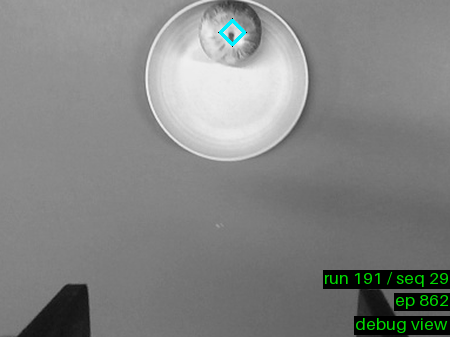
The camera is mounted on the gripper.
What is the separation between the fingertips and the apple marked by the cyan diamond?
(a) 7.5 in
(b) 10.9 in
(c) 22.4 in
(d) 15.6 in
(d) 15.6 in
